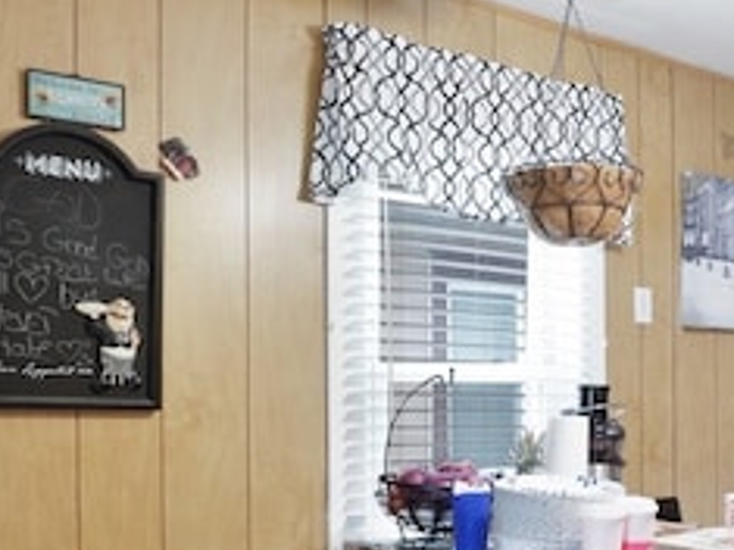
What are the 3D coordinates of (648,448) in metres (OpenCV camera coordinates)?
(0.88, 0.54, 3.05)

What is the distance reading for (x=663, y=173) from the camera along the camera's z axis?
10.5 ft

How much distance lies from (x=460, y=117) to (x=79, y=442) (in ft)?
4.09

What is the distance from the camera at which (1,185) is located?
7.53 feet

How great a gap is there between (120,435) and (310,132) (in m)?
0.86

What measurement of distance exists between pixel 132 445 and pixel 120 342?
23 cm

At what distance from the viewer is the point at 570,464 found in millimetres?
2324

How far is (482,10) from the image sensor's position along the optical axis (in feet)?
9.58

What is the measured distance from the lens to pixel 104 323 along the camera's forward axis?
7.71 ft

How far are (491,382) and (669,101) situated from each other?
1143 mm

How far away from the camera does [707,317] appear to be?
322 cm

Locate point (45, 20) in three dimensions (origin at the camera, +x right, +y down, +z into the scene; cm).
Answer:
(-65, -52, 240)

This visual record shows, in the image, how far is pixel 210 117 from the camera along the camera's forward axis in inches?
99.6

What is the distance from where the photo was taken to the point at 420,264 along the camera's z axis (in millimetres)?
2775

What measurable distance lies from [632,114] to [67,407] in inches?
73.4

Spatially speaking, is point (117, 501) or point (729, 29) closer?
point (117, 501)

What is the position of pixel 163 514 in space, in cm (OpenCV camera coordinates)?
(-45, 55, 238)

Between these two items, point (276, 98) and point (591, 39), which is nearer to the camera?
point (276, 98)

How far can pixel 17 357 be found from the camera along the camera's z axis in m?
2.28

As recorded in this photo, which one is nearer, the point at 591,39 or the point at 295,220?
the point at 295,220

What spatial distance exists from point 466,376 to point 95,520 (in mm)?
1016
